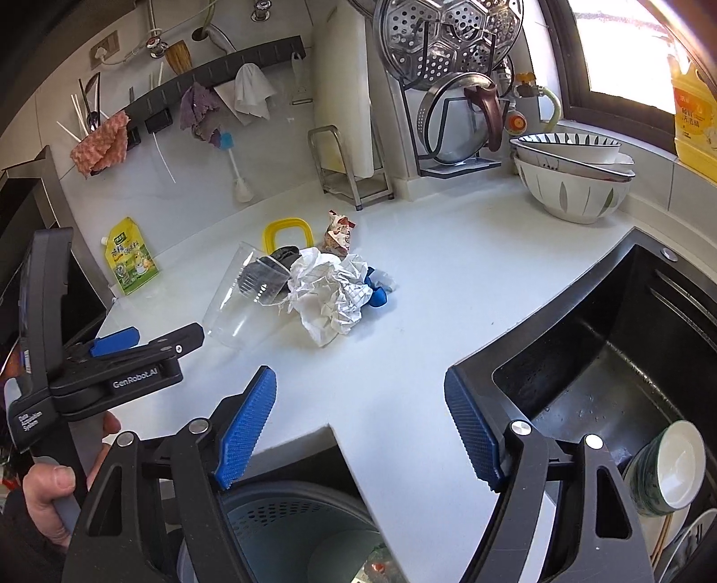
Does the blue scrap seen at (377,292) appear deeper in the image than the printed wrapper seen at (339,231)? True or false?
false
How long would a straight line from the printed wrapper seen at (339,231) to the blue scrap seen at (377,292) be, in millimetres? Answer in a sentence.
The blue scrap seen at (377,292) lies at a distance from the printed wrapper seen at (339,231) of about 148 mm.
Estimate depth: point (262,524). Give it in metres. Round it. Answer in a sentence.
From the lens, point (262,524) is about 0.24 m away.
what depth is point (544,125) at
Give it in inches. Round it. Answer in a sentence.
The distance between the lens and point (544,125) is 16 in.
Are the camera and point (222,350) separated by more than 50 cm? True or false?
false
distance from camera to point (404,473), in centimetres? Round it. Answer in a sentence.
Point (404,473) has a depth from the camera of 15 cm.
